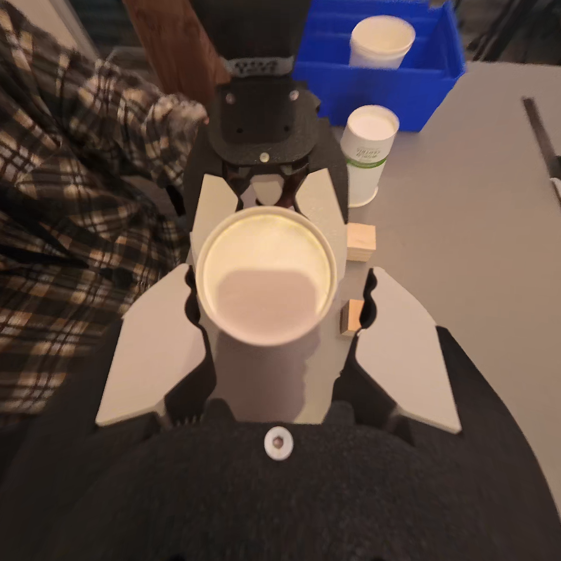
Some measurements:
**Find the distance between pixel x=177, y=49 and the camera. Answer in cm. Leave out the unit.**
58.5

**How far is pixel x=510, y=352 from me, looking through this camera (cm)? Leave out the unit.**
30.3

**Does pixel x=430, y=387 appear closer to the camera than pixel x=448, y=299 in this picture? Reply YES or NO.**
YES.

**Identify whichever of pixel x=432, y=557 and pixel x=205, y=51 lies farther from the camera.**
pixel x=205, y=51

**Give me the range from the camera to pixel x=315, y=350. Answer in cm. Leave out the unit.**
30.8

